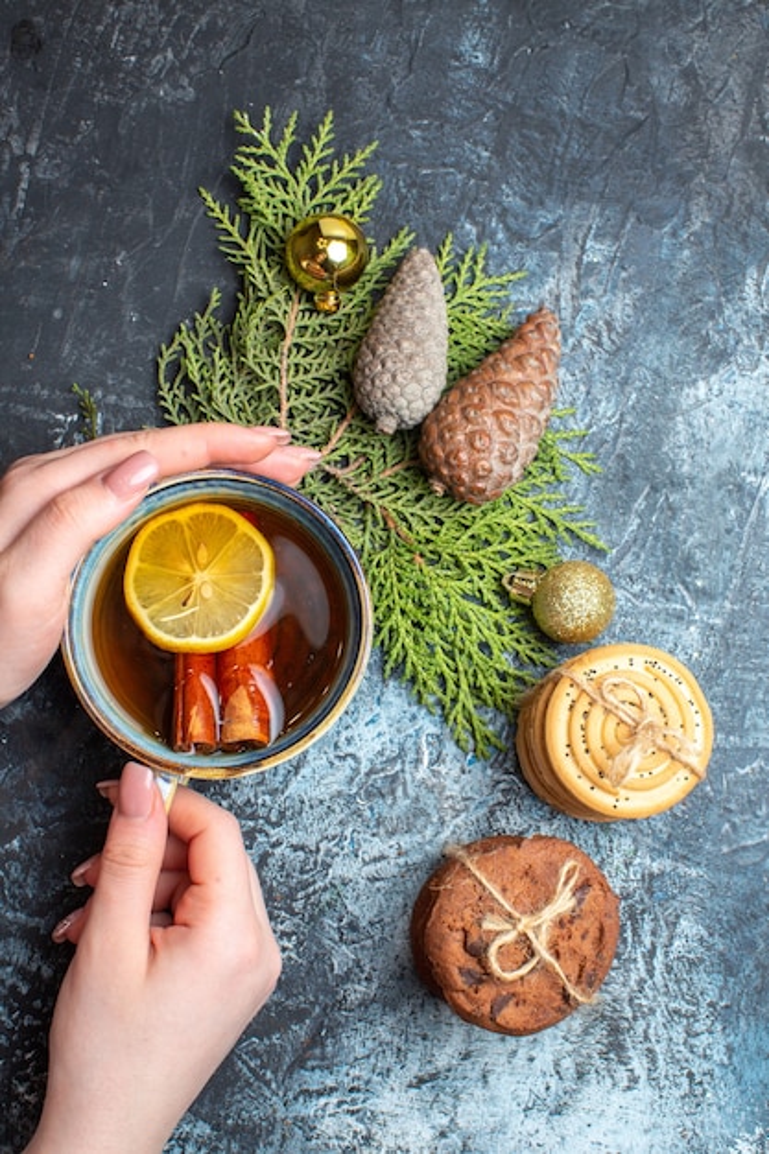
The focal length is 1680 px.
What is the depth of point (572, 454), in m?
0.654
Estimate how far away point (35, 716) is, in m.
0.636
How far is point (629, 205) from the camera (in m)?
0.666
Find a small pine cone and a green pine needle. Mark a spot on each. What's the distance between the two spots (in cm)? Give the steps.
Small pine cone: pixel (495, 415), depth: about 61.1 cm
Green pine needle: pixel (364, 463), depth: about 64.5 cm
Difference across the image: about 5.0 cm
Depth difference = 64.5 - 61.1 = 3.4 cm
Straight-line distance = sqrt(difference across the image^2 + depth difference^2) = sqrt(5.0^2 + 3.4^2) = 6.0 cm
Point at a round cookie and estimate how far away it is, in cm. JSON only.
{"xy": [515, 931], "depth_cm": 59.3}
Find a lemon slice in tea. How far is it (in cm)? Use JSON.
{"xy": [198, 577], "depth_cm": 58.3}
